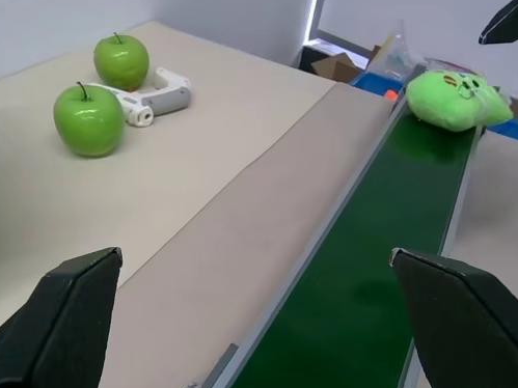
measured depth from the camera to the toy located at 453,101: 47 cm
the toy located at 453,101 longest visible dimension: 11 cm
